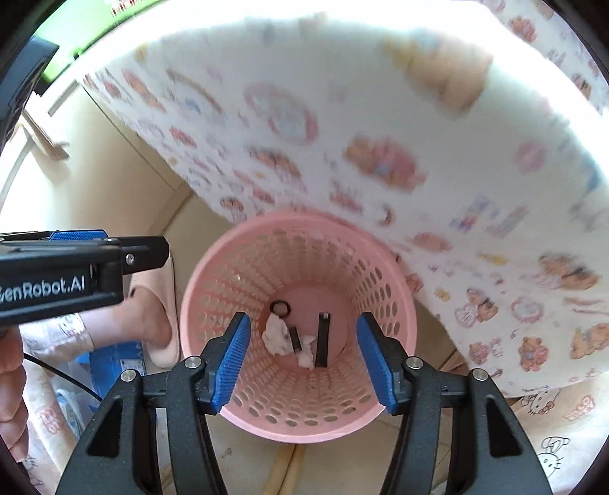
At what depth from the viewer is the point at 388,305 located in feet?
0.823

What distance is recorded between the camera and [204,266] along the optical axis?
0.240m

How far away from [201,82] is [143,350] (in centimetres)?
56.5

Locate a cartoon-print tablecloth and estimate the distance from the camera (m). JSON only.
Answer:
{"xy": [380, 133], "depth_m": 0.062}

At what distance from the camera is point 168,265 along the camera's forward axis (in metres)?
0.456

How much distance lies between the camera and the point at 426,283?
222 millimetres

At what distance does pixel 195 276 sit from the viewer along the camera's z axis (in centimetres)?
23.6

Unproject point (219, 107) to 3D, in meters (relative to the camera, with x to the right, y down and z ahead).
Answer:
(-0.042, -0.074, 0.093)

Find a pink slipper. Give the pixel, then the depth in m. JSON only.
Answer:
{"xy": [163, 356], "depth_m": 0.397}

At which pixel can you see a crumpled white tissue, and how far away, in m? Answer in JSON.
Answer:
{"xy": [277, 335], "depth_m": 0.404}

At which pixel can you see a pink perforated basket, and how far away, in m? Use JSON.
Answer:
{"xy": [236, 289], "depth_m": 0.312}

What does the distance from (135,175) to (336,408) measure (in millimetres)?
508

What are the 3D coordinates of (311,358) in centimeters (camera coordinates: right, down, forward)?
(1.4, 18.3, 39.3)

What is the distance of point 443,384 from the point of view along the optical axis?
63mm

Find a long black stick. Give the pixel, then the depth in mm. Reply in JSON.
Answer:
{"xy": [322, 338], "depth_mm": 403}

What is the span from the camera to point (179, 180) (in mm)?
467

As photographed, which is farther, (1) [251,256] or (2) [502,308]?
(1) [251,256]

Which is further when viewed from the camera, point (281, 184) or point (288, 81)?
point (281, 184)

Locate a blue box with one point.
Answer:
(113, 365)

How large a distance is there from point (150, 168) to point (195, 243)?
0.199 m

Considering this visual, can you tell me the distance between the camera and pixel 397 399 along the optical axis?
2.39 inches

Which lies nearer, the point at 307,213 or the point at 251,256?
the point at 307,213
